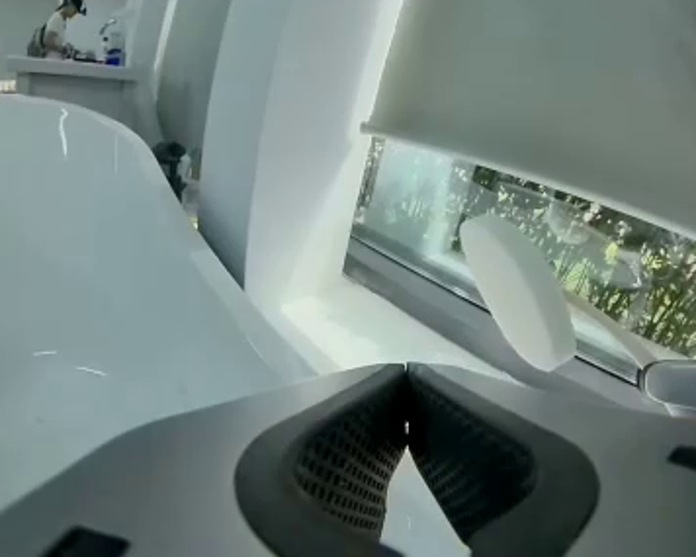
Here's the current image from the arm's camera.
More than 40cm between the camera and the scrubber seen at 519,290?
A. Yes
B. No
B
Need the farther of the point at 348,337 and the point at 268,96 from the camera.
A. the point at 348,337
B. the point at 268,96
A
When you look at this picture and think about how far things are from the camera, which would you say is nearer, the point at 399,135 or the point at 646,92?
A. the point at 399,135
B. the point at 646,92
B
Nearer to camera: the point at 237,61, or the point at 511,391?
A. the point at 511,391
B. the point at 237,61
A
